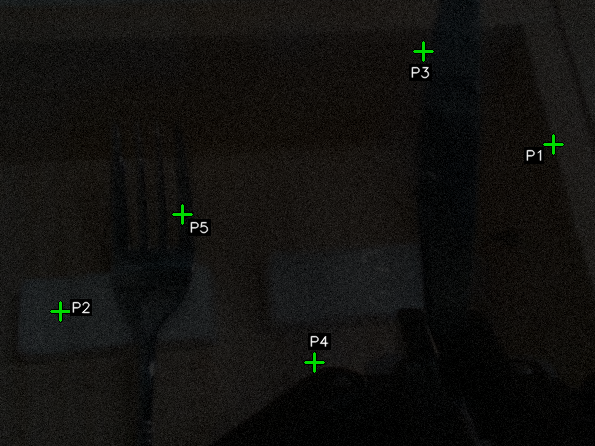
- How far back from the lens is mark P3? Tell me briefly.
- About 27.1cm.
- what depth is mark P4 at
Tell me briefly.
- Around 29.1cm.
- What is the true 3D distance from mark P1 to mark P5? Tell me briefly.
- Straight line: 14.6cm.
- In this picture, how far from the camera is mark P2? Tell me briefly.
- That's 27.5cm.
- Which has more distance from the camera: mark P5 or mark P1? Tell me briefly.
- The farther one is mark P5.
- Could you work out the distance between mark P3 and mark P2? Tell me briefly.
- ~17.8cm
